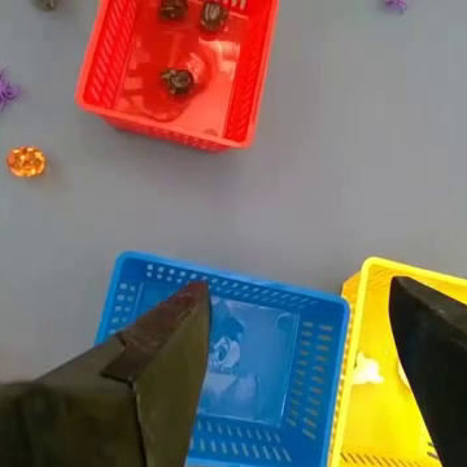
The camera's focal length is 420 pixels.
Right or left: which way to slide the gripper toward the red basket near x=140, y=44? left
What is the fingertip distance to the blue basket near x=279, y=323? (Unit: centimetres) approx. 21.8 cm
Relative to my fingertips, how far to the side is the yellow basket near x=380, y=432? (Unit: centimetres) right 8.5 cm
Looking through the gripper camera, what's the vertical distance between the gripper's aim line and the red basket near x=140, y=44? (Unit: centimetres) up 7.7 cm
